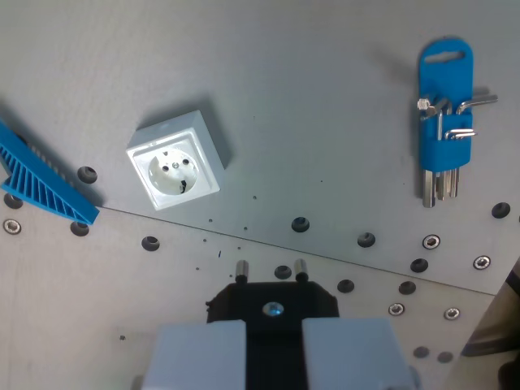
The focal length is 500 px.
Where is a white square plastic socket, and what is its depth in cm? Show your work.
Location: (172, 153)
Edges: (162, 122), (188, 200)
Apparent size = √((188 − 162)² + (200 − 122)²) = 82 px
Actual size ≈ 7.2 cm
Distance = focal length × actual size / apparent size = 500 × 7.2 / 82 = 43.9 cm
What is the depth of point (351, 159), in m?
0.461
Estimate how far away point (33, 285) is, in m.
0.526
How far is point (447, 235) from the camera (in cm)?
49.9
